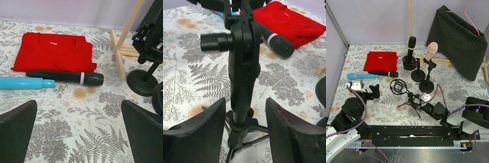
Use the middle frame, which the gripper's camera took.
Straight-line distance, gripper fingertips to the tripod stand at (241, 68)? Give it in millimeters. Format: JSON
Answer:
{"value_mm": 63}
